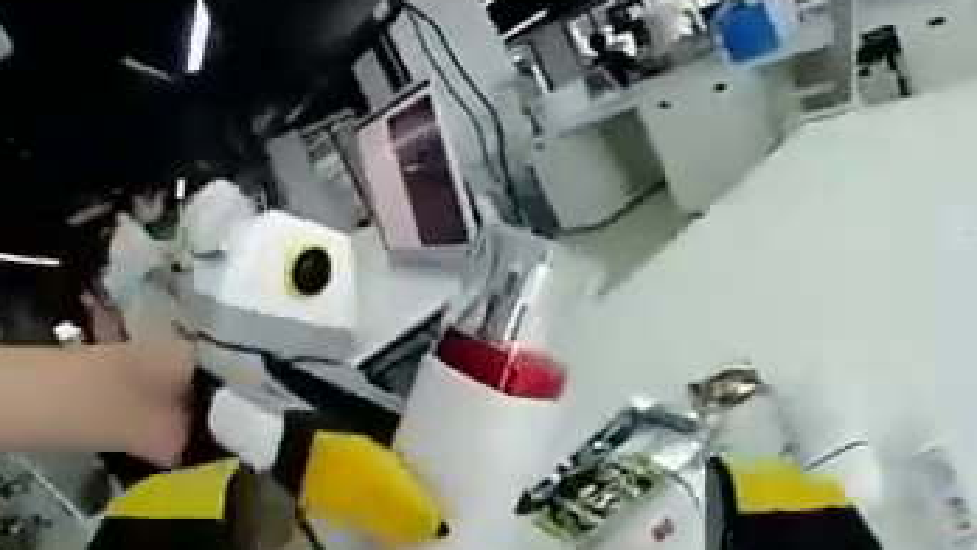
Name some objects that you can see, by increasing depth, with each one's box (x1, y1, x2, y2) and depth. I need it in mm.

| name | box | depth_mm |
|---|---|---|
| computer monitor | [354, 84, 477, 258] | 845 |
| white desk | [531, 6, 837, 230] | 2895 |

